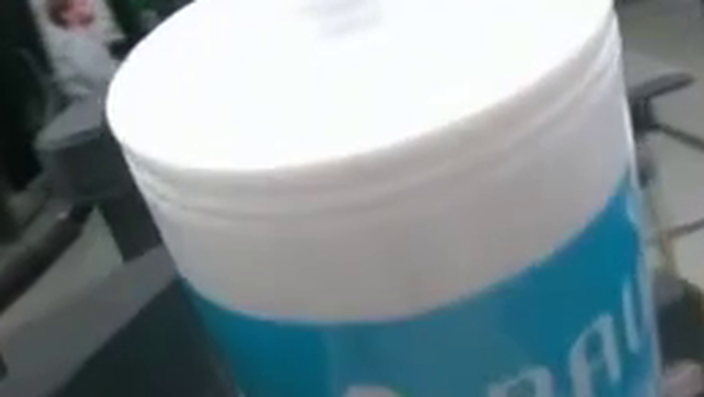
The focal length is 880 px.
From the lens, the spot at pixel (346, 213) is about 7.0 cm away.
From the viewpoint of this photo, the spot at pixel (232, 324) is 8.3 cm away.
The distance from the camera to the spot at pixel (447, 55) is 7.4 cm.
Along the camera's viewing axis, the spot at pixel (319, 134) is 7.0 cm out.
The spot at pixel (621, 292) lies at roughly 8.3 cm from the camera.
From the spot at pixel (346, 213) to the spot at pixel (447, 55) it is 1.6 cm.
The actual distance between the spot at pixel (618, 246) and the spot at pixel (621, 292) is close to 0.5 cm.
